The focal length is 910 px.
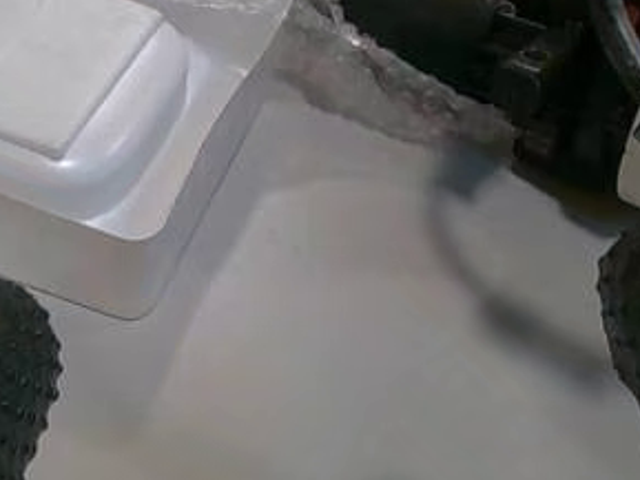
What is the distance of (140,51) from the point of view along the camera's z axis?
220 mm

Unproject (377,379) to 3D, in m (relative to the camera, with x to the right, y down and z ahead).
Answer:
(0.013, 0.032, 0.211)

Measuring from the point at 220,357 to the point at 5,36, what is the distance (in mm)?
93

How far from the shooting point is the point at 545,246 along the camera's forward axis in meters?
0.25

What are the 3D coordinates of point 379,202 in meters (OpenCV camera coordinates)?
(0.016, -0.010, 0.248)

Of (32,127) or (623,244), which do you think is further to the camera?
(32,127)

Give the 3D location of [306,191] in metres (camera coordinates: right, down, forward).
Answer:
(-0.004, -0.013, 0.245)

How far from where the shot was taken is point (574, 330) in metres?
0.23

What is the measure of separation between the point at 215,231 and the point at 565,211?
0.10 meters

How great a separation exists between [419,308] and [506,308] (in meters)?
0.02

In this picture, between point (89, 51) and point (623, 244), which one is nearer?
point (623, 244)

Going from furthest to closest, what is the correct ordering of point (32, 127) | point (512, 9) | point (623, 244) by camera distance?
point (512, 9) > point (32, 127) > point (623, 244)

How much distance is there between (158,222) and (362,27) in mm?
96

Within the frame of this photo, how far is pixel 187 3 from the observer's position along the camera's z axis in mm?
236

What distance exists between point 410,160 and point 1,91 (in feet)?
0.38

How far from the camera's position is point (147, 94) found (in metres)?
0.21

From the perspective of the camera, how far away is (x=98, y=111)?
206 millimetres

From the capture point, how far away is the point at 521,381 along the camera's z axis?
21.9cm

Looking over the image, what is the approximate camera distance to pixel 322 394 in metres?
0.20

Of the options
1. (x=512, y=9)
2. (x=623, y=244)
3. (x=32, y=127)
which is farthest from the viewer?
(x=512, y=9)

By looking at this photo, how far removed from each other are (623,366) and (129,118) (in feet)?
0.45

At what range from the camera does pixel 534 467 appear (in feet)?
0.67
